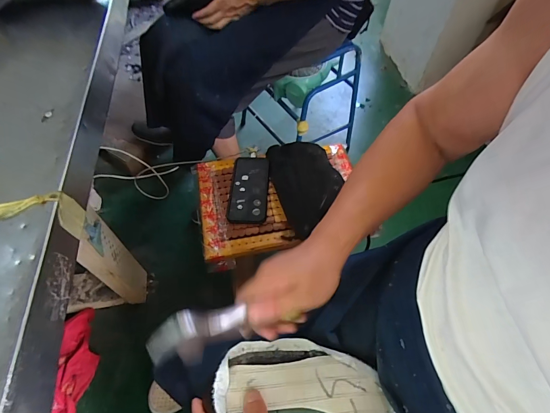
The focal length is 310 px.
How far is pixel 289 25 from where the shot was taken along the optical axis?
85.4 centimetres

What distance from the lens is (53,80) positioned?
48.4cm

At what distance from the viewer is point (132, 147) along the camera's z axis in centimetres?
132.3

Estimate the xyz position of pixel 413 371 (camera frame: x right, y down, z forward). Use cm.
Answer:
(14.0, 16.7, 31.9)

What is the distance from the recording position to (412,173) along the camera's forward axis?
390 millimetres

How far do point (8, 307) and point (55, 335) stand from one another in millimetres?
50

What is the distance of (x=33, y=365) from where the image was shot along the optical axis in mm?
286

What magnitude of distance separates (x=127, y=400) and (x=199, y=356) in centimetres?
82.9

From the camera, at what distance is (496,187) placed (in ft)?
0.81

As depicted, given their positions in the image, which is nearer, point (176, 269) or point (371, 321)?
point (371, 321)

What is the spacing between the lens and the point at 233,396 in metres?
0.35

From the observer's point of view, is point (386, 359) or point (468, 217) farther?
point (386, 359)

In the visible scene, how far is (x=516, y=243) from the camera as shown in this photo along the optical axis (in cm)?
23.7

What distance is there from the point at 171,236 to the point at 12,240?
38.47 inches

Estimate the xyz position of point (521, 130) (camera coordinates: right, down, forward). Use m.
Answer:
(0.178, -0.055, 0.228)

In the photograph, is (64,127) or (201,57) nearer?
(64,127)

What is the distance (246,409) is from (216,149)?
80.8cm

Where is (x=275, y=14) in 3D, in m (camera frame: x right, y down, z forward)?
(0.001, -0.527, 0.866)

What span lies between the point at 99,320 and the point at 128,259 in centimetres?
26.3

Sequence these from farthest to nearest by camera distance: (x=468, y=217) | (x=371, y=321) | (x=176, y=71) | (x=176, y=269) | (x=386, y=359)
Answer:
(x=176, y=269) → (x=176, y=71) → (x=371, y=321) → (x=386, y=359) → (x=468, y=217)

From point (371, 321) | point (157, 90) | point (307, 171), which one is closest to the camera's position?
point (371, 321)

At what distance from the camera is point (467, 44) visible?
4.960 feet

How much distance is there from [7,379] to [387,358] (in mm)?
375
